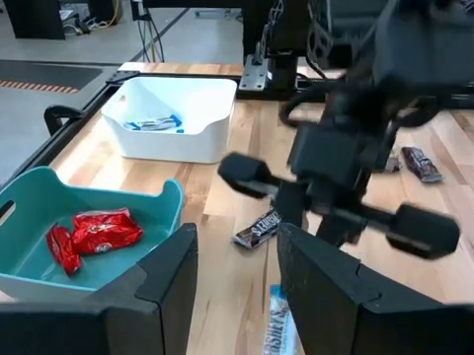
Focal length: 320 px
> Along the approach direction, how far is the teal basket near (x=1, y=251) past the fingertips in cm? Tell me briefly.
Something like 20.1 cm.
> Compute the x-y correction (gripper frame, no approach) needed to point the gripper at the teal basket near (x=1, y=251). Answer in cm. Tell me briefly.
Shift 23.8 cm to the left and 13.6 cm down.
